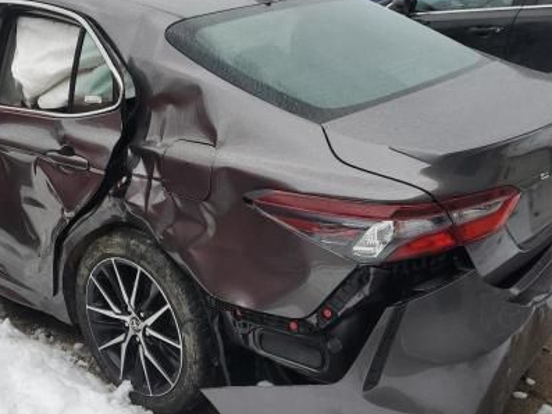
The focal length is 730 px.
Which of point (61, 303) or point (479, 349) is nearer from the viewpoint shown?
point (479, 349)

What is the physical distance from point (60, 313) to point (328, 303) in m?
1.44

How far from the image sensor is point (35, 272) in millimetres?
3040

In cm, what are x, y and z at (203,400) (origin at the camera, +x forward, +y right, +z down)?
(269, -27, 72)

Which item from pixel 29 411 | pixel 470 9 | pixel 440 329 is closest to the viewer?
pixel 440 329

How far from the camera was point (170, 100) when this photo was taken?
2.45 metres

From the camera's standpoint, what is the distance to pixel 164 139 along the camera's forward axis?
244 centimetres

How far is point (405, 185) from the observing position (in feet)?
6.55

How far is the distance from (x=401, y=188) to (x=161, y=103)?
92 centimetres

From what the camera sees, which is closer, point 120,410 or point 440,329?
point 440,329

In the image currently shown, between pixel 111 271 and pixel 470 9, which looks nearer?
pixel 111 271

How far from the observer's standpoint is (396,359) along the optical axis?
6.70 ft

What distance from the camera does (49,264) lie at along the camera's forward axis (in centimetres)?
296

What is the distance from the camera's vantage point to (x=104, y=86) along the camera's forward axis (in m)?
2.70

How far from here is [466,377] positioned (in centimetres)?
206

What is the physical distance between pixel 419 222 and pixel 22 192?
1731 mm

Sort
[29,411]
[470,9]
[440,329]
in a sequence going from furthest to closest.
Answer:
1. [470,9]
2. [29,411]
3. [440,329]

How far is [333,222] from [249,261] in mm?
307

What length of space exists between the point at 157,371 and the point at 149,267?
46cm

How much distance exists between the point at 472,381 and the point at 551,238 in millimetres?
671

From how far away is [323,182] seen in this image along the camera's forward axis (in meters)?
2.07

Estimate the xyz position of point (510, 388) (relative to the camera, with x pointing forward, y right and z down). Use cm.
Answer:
(224, 69, 54)

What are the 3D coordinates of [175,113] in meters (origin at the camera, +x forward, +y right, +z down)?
(2.43, -0.34, -0.31)
